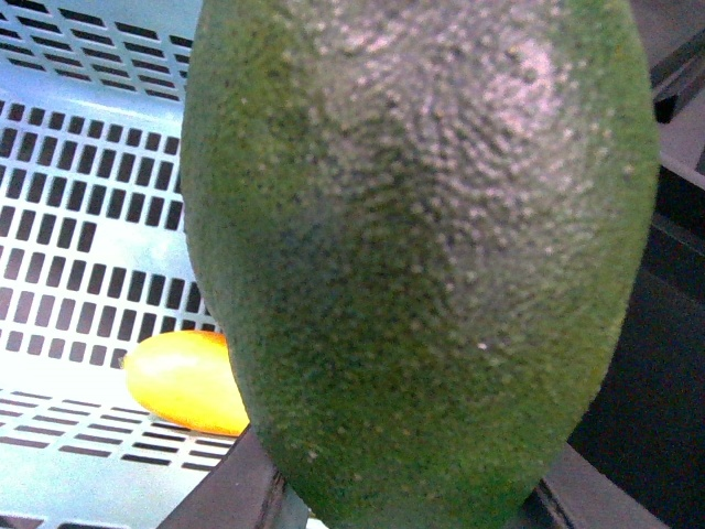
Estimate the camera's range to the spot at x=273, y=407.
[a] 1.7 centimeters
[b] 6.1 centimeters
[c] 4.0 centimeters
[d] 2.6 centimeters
b

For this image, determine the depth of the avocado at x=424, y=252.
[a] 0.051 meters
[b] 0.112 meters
a

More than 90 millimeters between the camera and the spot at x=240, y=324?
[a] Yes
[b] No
b

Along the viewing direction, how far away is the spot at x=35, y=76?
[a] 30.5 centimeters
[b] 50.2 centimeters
a

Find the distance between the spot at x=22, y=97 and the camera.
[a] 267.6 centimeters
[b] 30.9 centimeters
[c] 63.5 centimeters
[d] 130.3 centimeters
b

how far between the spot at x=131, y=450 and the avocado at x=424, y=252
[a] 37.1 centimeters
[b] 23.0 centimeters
b

